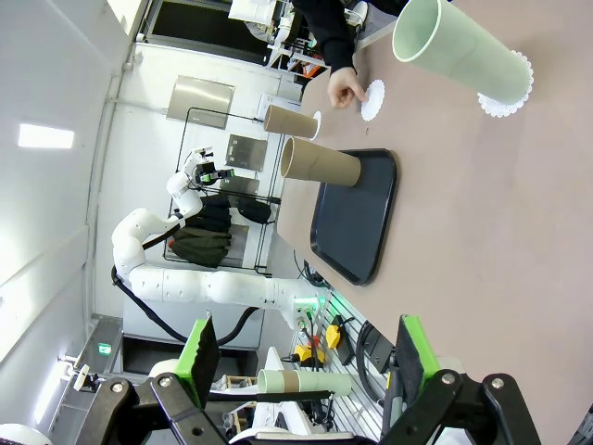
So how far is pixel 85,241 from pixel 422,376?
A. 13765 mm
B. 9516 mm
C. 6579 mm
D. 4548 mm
D

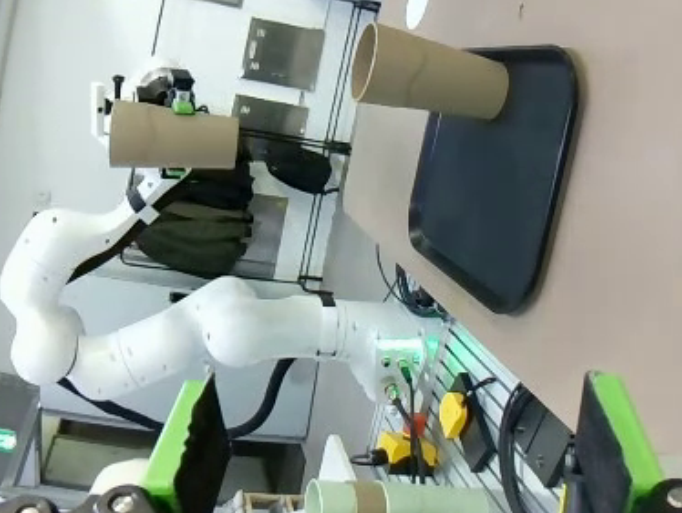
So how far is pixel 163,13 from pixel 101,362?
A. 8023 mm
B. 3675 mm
B

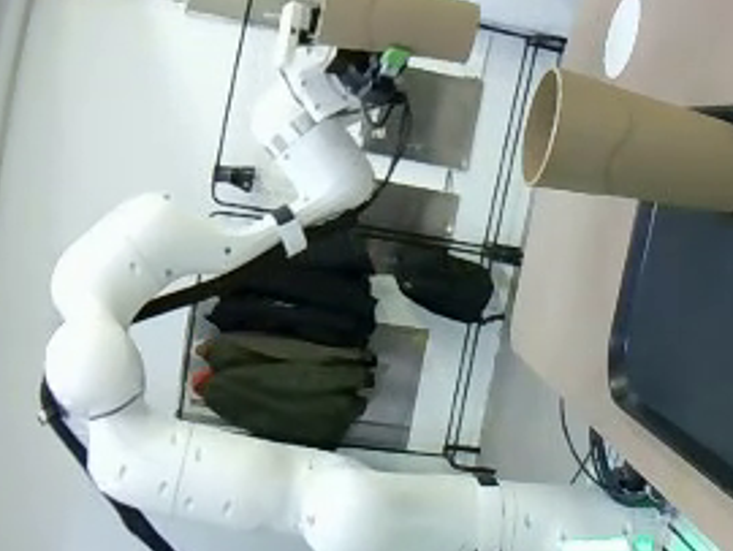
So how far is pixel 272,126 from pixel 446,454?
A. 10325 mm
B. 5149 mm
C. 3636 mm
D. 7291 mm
C

